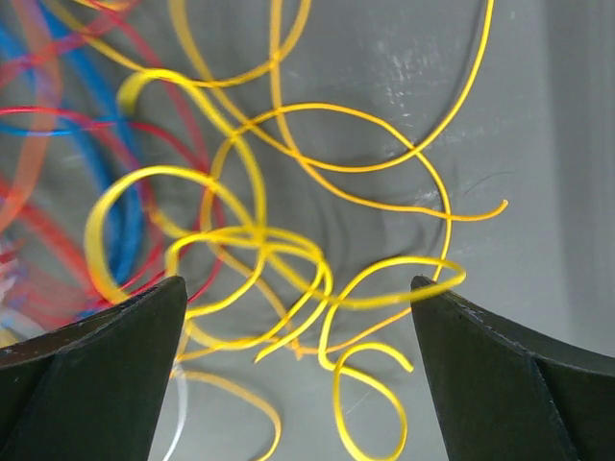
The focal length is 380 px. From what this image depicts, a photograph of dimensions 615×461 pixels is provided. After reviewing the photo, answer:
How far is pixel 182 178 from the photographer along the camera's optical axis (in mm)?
158

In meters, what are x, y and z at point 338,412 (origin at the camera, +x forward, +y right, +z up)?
(0.209, 0.018, -0.100)

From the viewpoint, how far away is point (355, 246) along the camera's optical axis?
17.2cm

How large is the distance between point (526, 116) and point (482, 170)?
0.03 meters

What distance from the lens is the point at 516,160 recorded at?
0.517 ft

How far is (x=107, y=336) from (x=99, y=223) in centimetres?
8.7

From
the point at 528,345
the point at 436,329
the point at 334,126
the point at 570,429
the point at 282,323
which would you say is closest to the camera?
the point at 570,429

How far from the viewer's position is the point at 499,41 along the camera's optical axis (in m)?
0.14

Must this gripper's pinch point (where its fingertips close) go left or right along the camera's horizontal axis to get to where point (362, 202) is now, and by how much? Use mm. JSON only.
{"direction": "right", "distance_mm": 28}

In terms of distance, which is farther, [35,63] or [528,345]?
[35,63]

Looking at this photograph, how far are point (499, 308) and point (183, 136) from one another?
0.553 feet

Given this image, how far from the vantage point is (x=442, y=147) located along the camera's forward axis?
0.15 metres

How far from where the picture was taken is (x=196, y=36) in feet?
0.45

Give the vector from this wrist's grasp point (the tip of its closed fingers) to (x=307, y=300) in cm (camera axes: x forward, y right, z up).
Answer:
(3.4, 0.4, -1.2)

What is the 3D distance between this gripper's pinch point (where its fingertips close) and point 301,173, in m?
0.05

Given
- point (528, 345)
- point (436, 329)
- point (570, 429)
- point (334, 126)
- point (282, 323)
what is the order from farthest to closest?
point (282, 323) → point (334, 126) → point (436, 329) → point (528, 345) → point (570, 429)

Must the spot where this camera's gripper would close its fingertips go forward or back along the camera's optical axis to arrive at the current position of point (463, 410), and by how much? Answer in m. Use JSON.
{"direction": "back", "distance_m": 0.048}

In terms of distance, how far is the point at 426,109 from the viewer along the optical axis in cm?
14.9

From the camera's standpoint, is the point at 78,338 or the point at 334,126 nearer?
the point at 78,338

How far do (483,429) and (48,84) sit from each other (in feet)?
0.60

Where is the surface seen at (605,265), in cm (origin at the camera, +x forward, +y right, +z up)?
(17.8, 14.3, -1.5)

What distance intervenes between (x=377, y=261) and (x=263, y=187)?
0.205 ft

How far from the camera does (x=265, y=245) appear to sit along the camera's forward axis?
0.17 metres

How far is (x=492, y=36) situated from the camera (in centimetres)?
13.9

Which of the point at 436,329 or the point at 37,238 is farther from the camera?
the point at 37,238

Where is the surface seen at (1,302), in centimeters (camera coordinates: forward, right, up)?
(17.4, -14.3, -3.2)

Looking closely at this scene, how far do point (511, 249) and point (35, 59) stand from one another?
0.695 ft
